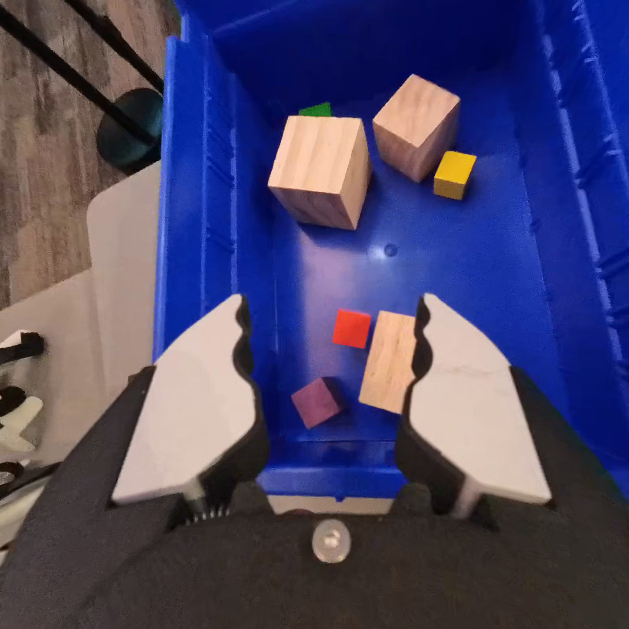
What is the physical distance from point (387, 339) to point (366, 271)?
80 mm

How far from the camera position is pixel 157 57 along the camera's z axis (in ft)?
5.28

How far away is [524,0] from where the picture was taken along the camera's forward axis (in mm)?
188

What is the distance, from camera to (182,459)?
0.216 feet

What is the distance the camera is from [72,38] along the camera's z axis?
1.87m

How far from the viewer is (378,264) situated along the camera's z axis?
0.23m

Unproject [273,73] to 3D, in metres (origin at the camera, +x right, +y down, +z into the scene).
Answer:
(-0.029, -0.178, 0.240)

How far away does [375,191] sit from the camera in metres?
0.24

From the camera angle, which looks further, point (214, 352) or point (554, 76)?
point (554, 76)

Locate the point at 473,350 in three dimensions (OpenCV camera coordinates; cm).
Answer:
(4.8, 1.1, 9.0)

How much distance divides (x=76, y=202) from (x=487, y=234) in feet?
6.31

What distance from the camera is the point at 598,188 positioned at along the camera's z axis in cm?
14.0

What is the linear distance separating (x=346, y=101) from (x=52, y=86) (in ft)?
7.82

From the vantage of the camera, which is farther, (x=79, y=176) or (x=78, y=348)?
(x=79, y=176)

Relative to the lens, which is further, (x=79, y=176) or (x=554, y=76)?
(x=79, y=176)

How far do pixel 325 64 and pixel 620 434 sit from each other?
28.9cm

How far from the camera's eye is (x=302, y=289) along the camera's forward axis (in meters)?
0.25
